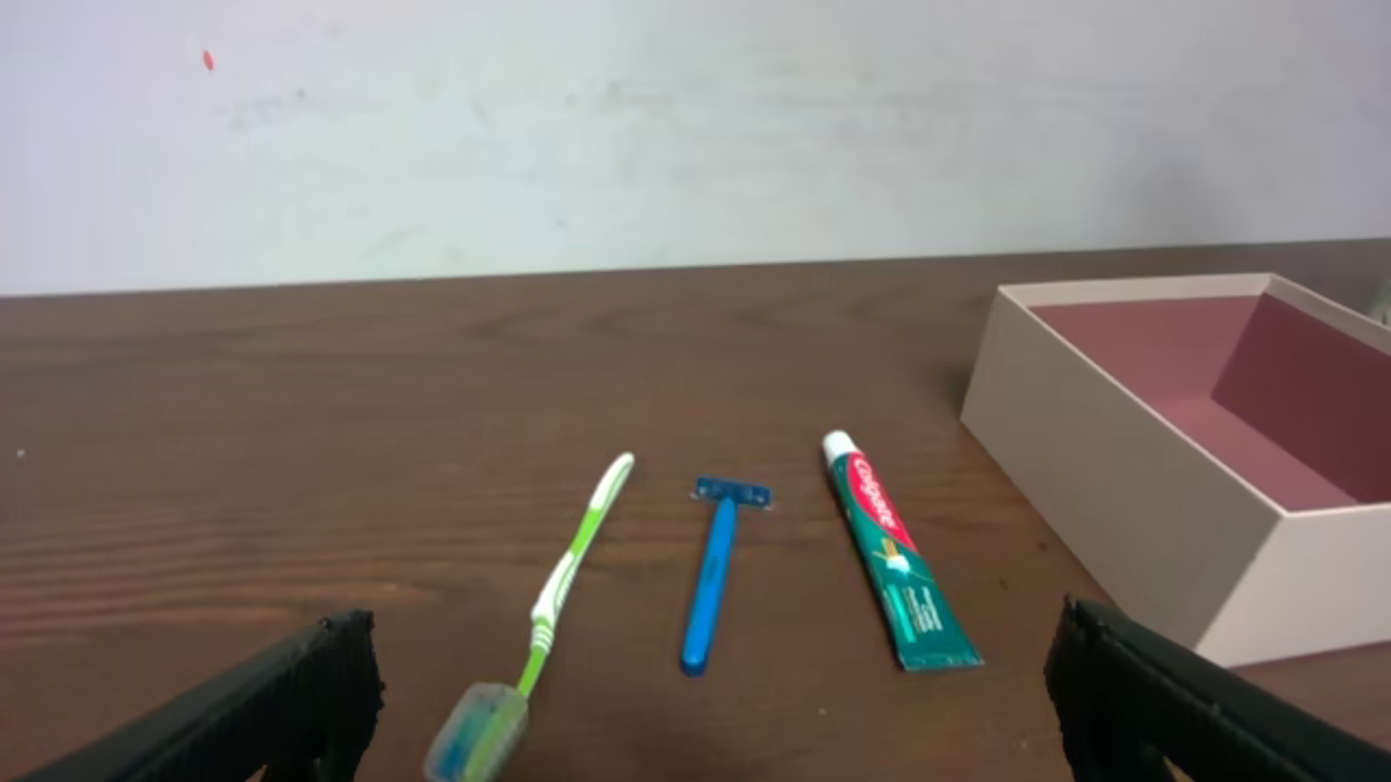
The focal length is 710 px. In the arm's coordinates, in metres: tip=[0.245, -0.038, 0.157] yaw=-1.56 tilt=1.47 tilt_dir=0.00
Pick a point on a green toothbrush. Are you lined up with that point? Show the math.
Green toothbrush: pixel (481, 735)
Where the gripper would land if it went straight down: below the image
Gap right in the image ~ -0.066 m
Gap up in the image ~ 0.081 m
Image right, in the arm's axes = (cos(yaw), sin(yaw)) = (cos(-1.56), sin(-1.56)) = (0.011, -1.000)
Image up, in the arm's axes = (-sin(yaw), cos(yaw)) = (1.000, 0.011)
Move = gap right * image right + gap up * image up = -0.066 * (0.011, -1.000) + 0.081 * (1.000, 0.011) = (0.080, 0.067) m
New position = tip + move = (0.245, -0.038) + (0.080, 0.067) = (0.325, 0.029) m
Distance to move = sqrt(0.080**2 + 0.067**2) = 0.104 m
Lined up (within 0.02 m)? 0.104 >= 0.02, so no
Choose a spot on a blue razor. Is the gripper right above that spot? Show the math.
Blue razor: pixel (727, 492)
Where the gripper would land if it went straight down: below the image
Gap right in the image ~ 0.023 m
Gap up in the image ~ 0.220 m
Image right, in the arm's axes = (cos(yaw), sin(yaw)) = (cos(-1.56), sin(-1.56)) = (0.011, -1.000)
Image up, in the arm's axes = (-sin(yaw), cos(yaw)) = (1.000, 0.011)
Move = gap right * image right + gap up * image up = 0.023 * (0.011, -1.000) + 0.220 * (1.000, 0.011) = (0.220, -0.021) m
New position = tip + move = (0.245, -0.038) + (0.220, -0.021) = (0.465, -0.059) m
Distance to move = sqrt(0.220**2 + (-0.021)**2) = 0.221 m
Lined up (within 0.02 m)? 0.221 >= 0.02, so no
